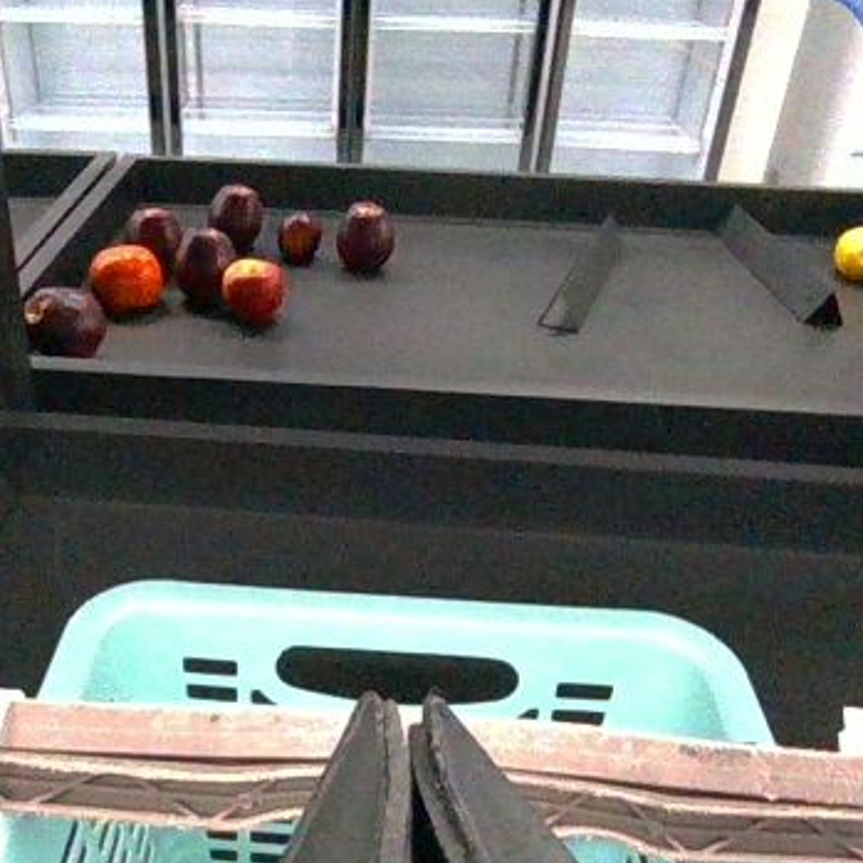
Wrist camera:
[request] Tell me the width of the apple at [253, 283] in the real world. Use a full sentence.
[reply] From the image, the width of the apple at [253, 283] is estimated at 71 millimetres.
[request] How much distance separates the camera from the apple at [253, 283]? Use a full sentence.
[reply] The apple at [253, 283] has a depth from the camera of 1133 millimetres.
